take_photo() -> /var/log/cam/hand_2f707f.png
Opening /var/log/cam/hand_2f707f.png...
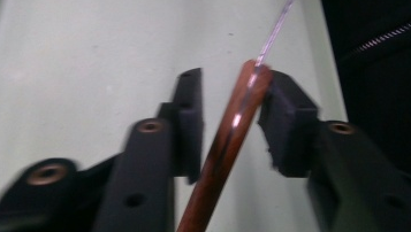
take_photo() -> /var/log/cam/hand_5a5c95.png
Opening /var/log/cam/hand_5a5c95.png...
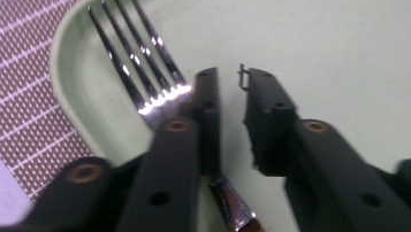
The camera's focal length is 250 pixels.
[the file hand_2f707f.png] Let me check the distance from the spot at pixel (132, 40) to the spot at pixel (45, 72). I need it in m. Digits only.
0.070
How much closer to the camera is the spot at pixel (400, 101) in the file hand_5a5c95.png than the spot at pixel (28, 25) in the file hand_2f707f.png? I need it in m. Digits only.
0.077
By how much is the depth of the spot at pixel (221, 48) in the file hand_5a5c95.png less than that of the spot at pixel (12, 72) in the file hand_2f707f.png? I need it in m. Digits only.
0.078
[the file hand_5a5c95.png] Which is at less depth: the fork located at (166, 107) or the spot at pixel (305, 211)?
spot at pixel (305, 211)
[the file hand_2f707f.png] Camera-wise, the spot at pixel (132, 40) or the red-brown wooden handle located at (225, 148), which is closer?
red-brown wooden handle located at (225, 148)
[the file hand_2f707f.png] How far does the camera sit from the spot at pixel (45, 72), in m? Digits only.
0.194
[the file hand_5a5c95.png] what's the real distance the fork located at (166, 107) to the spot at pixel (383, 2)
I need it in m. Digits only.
0.134
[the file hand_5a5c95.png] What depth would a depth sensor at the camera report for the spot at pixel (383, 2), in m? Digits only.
0.135
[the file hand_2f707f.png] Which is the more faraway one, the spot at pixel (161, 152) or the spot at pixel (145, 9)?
spot at pixel (145, 9)
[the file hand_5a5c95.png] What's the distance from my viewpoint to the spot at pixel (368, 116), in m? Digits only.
0.127
